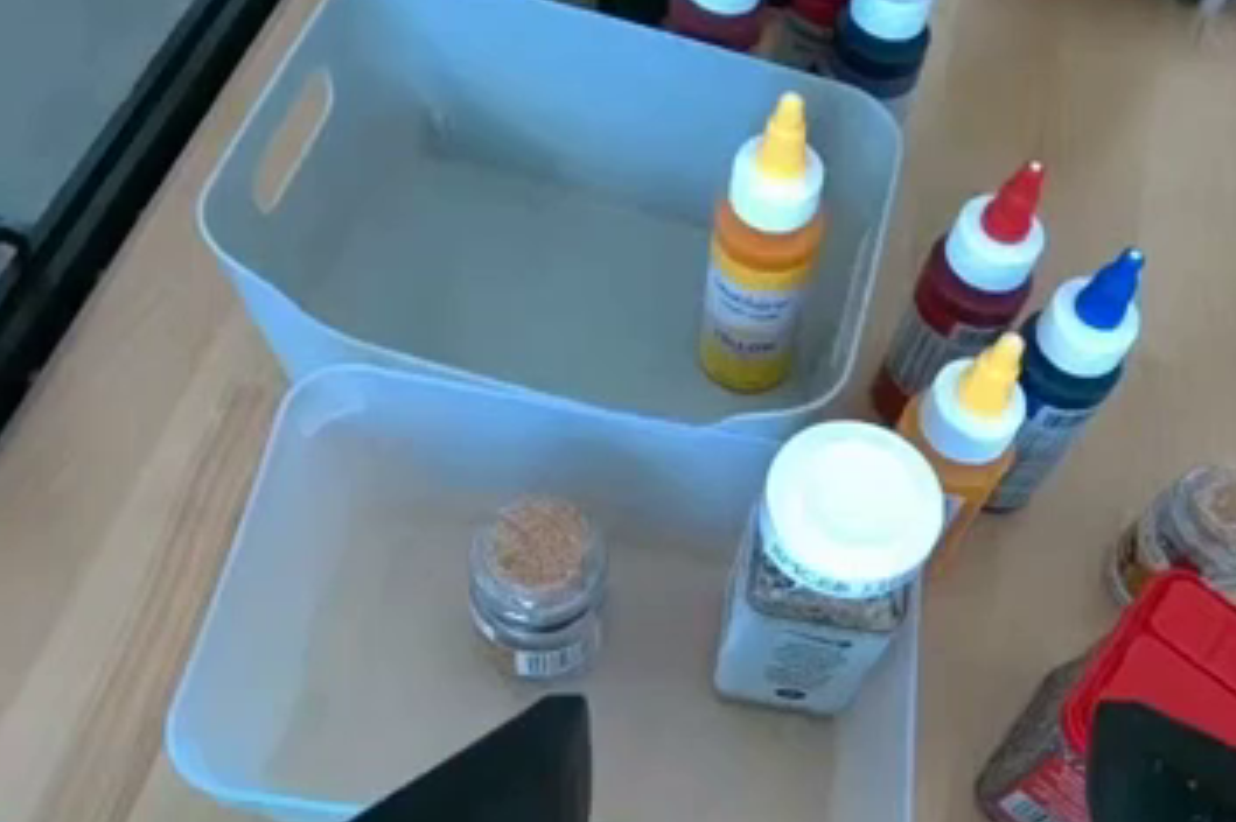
* **spatial distance the small jar near x=533, y=550 to the white-capped jar near x=845, y=526:** 9.0 centimetres
* **the small jar near x=533, y=550 grasp width:** 3.7 centimetres
